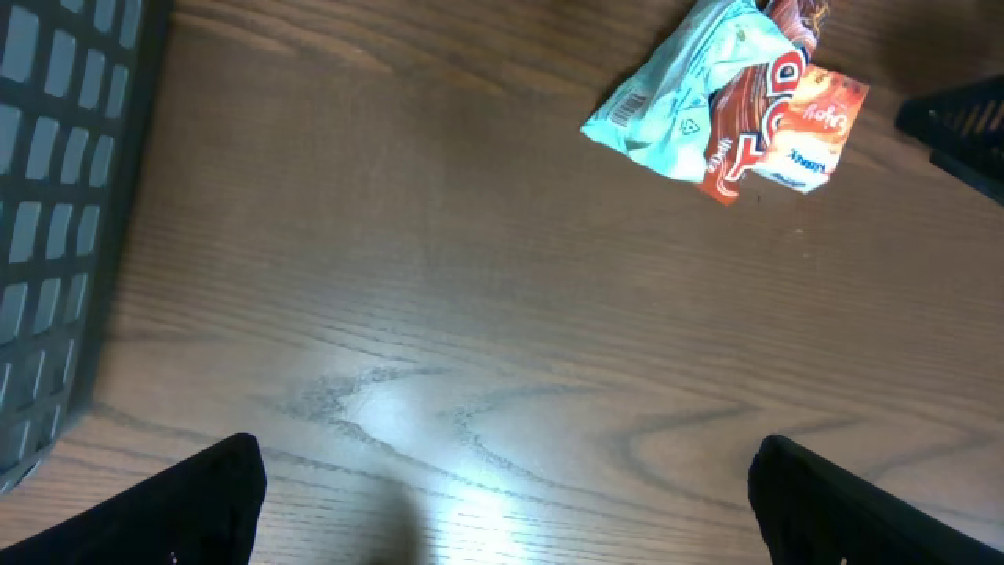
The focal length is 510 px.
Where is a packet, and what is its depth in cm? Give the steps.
Pixel: (800, 162)
Endpoints: (786, 184), (840, 76)
Size in pixels = √((840 − 786)² + (184 − 76)²) = 121 px
Physical size ≈ 7.1 cm
Depth = focal length × physical size ÷ size in pixels = 510 × 7.1 ÷ 121 = 29.9 cm
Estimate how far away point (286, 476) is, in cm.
33.1
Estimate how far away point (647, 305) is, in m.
0.35
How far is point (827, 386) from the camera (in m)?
0.37
